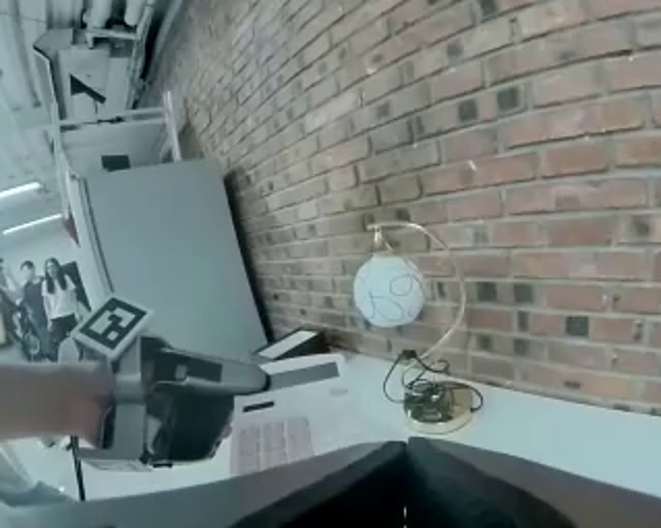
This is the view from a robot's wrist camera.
What's the camera's distance to point (253, 253) in millimetres? A rough figure will do.
1368 millimeters
How far back from the lens is point (606, 46) in millimetres? A rough figure will do.
294 millimeters
camera to point (233, 297) distance pls
(in millimetres) A rough figure will do.
1266 millimeters
